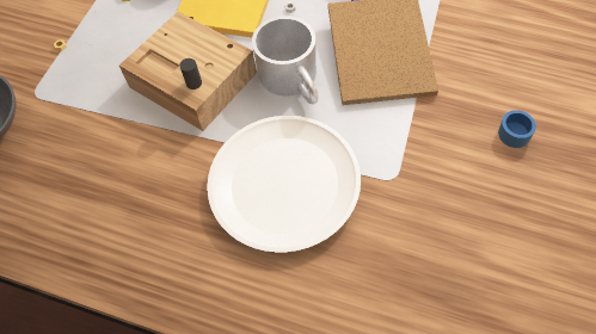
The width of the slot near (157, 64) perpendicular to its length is 0.026 meters.
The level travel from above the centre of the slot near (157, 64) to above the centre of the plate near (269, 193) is 0.205 meters.
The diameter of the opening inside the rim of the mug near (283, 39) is 0.065 meters.
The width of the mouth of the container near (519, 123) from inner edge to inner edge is 0.030 meters.
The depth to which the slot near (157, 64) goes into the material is 0.006 meters.
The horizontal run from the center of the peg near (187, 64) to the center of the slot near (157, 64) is 0.055 meters.
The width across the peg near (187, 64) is 0.018 meters.
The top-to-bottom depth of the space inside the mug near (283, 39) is 0.058 meters.
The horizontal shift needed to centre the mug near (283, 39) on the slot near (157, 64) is 0.150 meters.
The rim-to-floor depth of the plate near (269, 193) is 0.011 meters.
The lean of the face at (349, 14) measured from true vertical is 80 deg.
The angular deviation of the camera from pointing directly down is 29 deg.
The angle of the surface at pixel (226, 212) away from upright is 61 deg.
